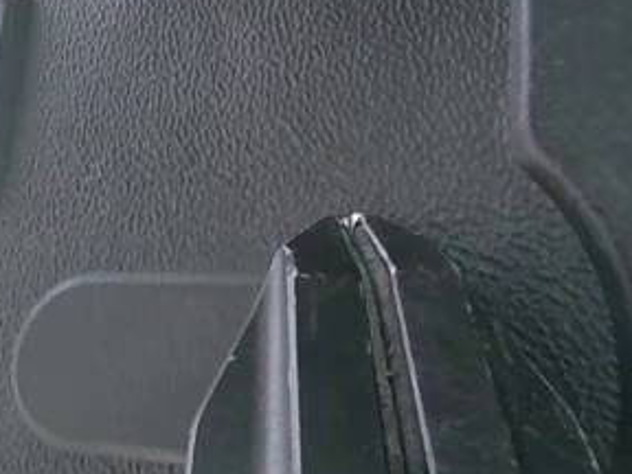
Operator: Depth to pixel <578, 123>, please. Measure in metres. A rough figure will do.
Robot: I'd estimate 0.10 m.
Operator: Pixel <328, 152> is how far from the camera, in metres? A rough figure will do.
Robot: Its depth is about 0.11 m.
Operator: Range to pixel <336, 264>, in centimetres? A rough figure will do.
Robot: Pixel <336, 264> sits about 8 cm away.
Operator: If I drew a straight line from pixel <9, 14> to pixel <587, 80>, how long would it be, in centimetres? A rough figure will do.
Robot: About 10 cm apart.
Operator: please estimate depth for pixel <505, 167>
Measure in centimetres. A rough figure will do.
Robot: Around 10 cm.
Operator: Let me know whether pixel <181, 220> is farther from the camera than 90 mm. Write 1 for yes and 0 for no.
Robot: 1
